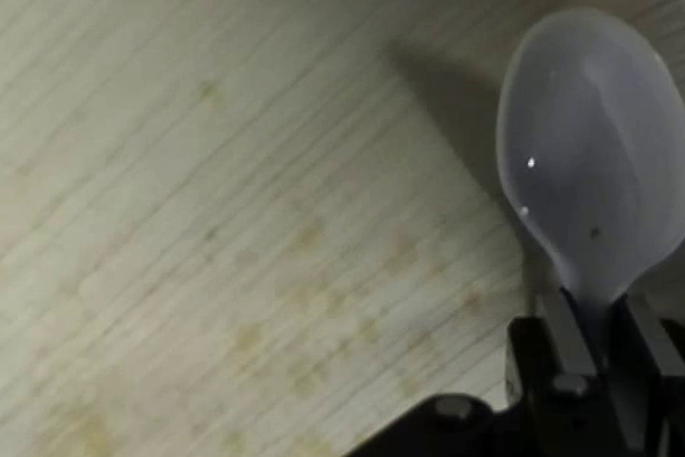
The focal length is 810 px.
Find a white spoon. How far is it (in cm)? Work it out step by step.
Pixel: (599, 139)
Edge pixels: (524, 35), (665, 258)
Span in the image = sqrt((665 - 524)^2 + (258 - 35)^2) = 264 px
Actual span ≈ 5.4 cm
Distance = focal length * actual span / span in the image = 810 * 5.4 / 264 = 16.6 cm
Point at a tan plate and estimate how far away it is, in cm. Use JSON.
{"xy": [137, 156], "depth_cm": 17.6}
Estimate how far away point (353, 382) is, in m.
0.184
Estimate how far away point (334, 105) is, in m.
0.173
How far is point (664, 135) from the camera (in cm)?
16.2
